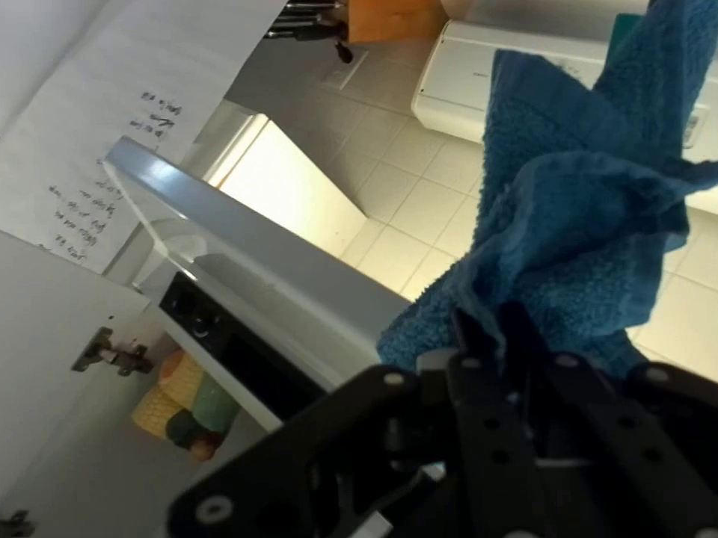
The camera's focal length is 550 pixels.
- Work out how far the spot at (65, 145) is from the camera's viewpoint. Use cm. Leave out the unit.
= 104.8
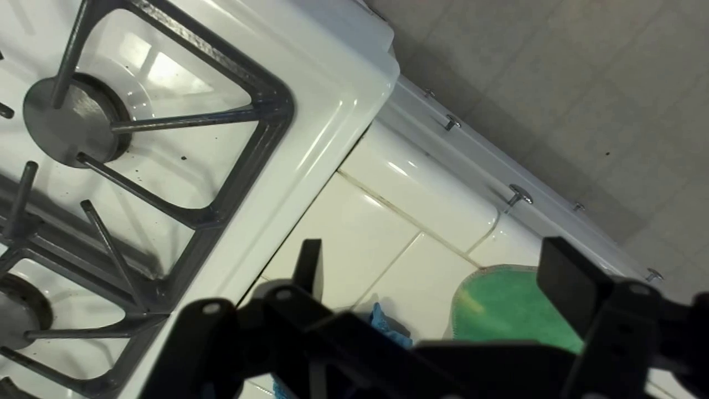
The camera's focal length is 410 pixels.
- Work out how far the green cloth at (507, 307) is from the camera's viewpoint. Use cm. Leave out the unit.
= 33.3
